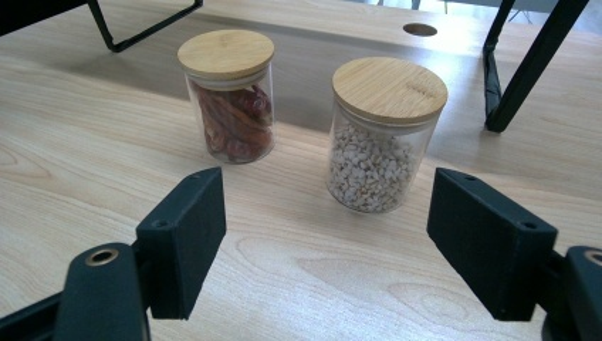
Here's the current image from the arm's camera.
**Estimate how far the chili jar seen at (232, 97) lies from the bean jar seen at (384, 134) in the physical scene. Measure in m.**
Approximately 0.107 m

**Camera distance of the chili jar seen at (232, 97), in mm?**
Approximately 213 mm

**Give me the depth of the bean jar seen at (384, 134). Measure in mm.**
Approximately 172 mm

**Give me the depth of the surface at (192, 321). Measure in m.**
Approximately 0.167 m

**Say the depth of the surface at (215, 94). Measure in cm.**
Approximately 21.1 cm

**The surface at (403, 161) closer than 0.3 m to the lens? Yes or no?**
Yes

